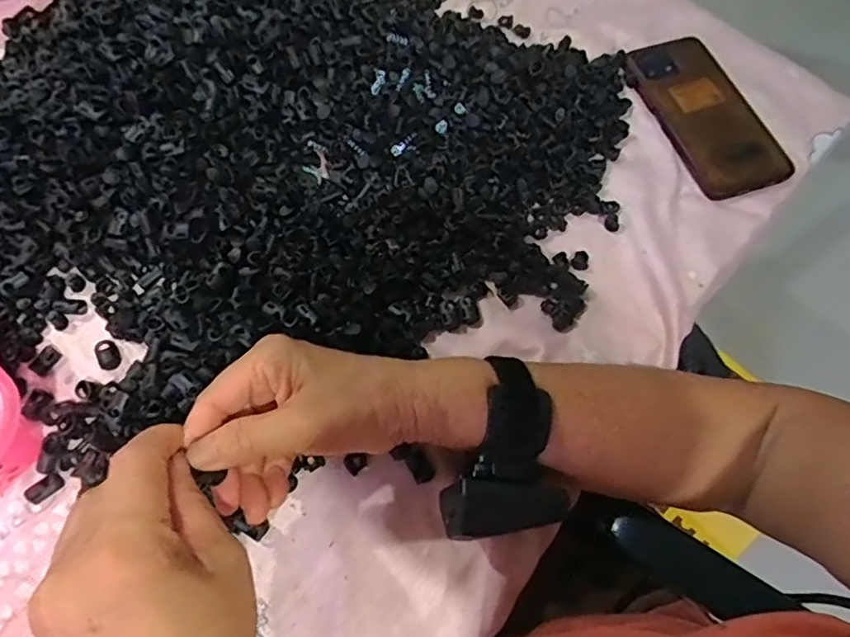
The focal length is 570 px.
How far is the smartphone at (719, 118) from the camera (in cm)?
49.2
